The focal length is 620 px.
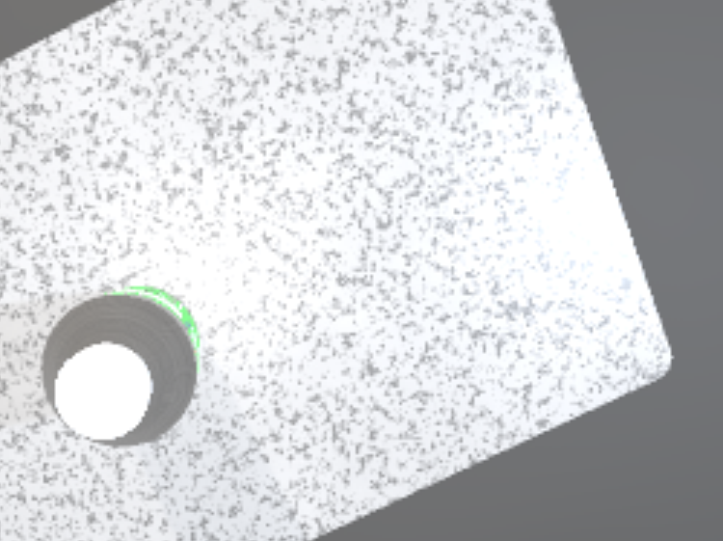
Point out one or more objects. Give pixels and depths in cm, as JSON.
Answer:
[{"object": "bottle", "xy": [114, 377], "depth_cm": 18.5}]

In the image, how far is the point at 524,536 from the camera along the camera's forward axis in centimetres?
37.1

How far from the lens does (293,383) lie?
33.6cm

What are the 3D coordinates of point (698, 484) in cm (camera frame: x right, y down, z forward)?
(19.0, 12.8, 39.6)

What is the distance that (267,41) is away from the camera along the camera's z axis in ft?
1.086

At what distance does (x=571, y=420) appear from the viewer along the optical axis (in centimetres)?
37.6

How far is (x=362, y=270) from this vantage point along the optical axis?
344 mm

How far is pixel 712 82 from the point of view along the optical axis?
1.277 feet

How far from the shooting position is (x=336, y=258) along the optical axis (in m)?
0.341

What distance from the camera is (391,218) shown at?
0.348 metres
